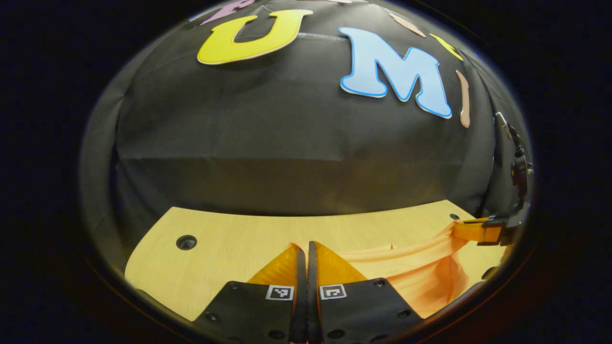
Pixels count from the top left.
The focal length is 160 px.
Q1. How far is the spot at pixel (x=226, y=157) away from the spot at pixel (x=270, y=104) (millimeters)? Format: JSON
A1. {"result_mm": 174}

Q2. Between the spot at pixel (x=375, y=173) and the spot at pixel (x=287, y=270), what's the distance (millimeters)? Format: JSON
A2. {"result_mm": 368}

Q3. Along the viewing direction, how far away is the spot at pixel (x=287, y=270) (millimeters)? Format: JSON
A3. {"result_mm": 86}

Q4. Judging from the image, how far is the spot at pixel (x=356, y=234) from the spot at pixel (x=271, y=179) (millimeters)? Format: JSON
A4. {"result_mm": 263}

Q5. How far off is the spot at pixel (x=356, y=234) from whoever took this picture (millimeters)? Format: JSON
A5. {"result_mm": 341}

